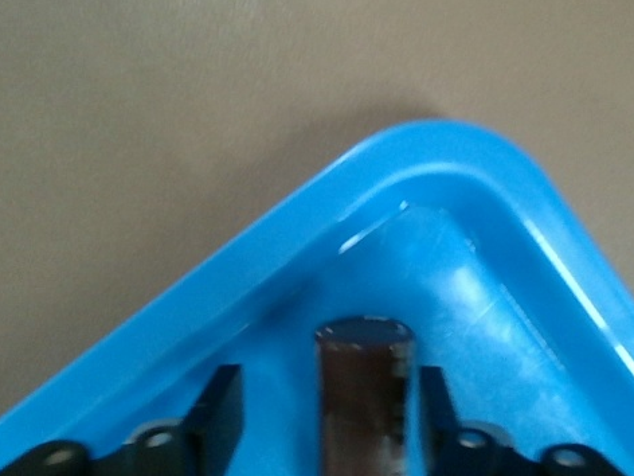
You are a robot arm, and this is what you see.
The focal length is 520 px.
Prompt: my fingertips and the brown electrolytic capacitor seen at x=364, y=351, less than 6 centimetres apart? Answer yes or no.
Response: Yes

